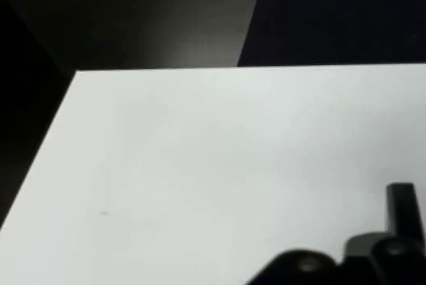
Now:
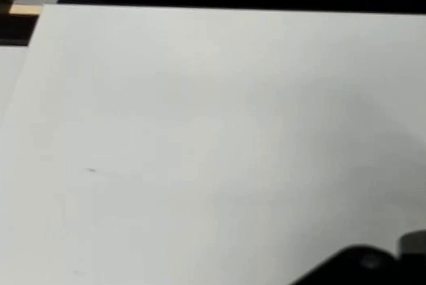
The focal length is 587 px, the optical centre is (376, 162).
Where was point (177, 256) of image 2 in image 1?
out of view
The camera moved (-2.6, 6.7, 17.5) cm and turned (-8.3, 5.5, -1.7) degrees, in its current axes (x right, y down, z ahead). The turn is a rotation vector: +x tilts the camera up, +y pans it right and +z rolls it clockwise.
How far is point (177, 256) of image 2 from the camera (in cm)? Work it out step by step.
Match in image 1: out of view, so can't triangulate
Estimated depth ≈ 18.4 cm
